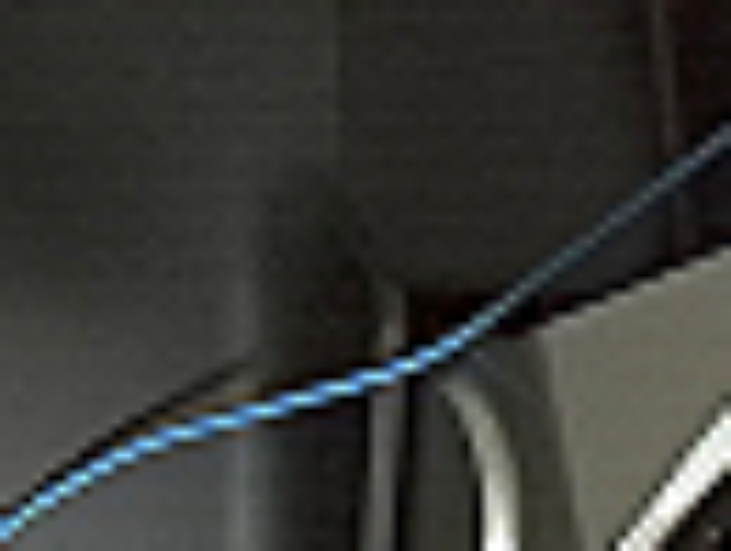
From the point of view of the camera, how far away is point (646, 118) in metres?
0.502

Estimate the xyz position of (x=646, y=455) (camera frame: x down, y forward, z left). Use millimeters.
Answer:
(47, 276, -71)

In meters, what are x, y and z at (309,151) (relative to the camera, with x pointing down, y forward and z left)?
(-0.045, 0.372, 0.021)

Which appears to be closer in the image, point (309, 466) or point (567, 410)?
point (567, 410)

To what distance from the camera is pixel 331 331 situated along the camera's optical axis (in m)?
0.344

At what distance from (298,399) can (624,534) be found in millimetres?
103

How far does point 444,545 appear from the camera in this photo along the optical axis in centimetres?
31.4

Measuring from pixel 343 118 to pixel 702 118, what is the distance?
176 mm

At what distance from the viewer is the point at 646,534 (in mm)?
276

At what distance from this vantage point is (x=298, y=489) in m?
0.343

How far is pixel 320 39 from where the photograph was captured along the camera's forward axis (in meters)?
0.380

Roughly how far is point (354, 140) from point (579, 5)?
0.471ft

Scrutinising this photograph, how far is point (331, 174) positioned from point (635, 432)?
5.83 inches

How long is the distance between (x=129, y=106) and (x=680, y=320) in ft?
0.627

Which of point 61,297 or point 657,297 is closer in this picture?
point 657,297

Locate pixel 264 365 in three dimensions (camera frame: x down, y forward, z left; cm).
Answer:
(3.1, 35.0, 3.5)

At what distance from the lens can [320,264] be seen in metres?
0.359

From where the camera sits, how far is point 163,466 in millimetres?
335

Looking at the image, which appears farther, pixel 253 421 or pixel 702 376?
pixel 253 421

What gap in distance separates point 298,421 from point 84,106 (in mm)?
130

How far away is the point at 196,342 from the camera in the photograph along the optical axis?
1.135ft
